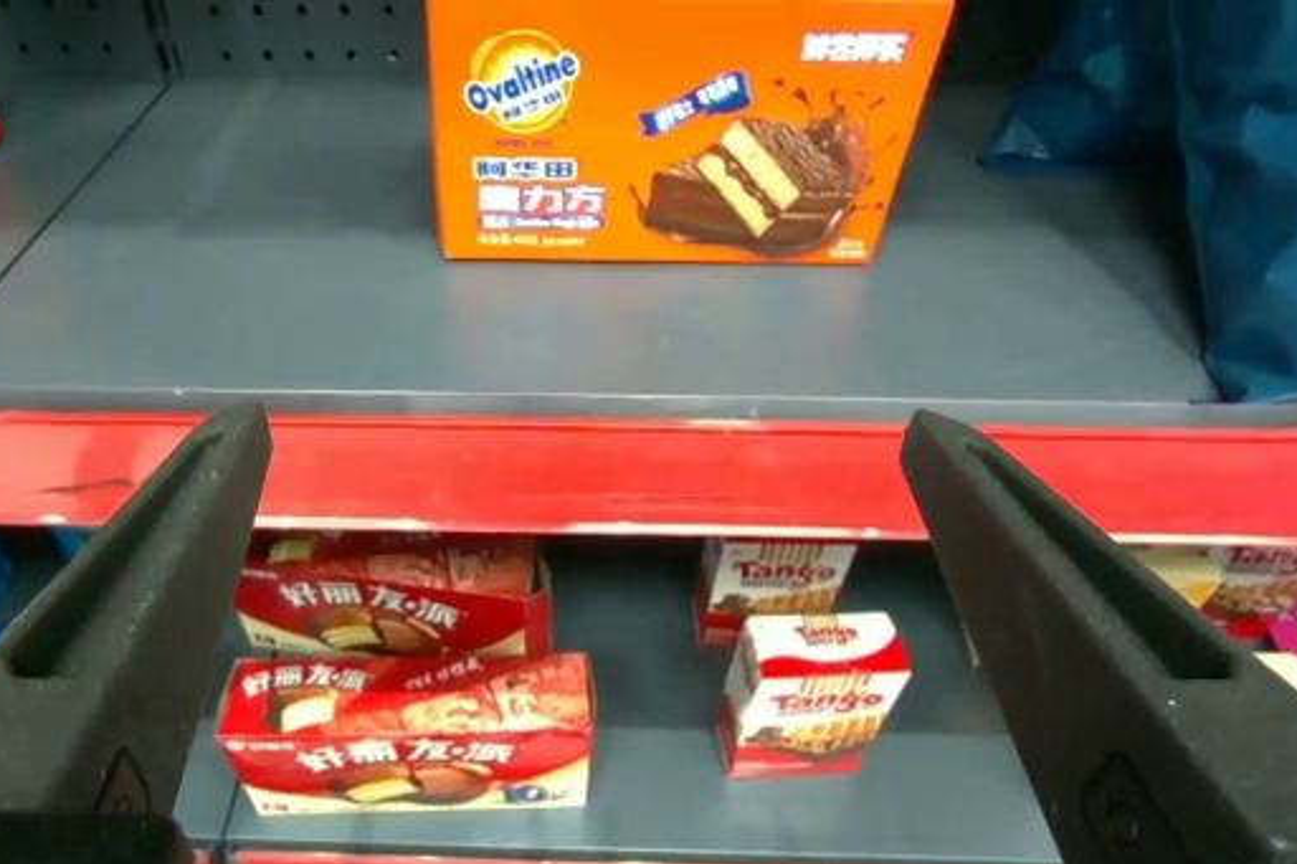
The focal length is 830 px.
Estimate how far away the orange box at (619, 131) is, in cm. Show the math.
True span ≈ 17.5 cm
Opposite edges: (434, 131), (913, 131)
Span in pixels = 913 - 434 = 479 px
Depth = focal length × true span / span in pixels = 830 × 17.5 / 479 = 30.3 cm
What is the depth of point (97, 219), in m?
0.39
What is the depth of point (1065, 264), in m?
0.34
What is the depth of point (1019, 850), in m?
0.57
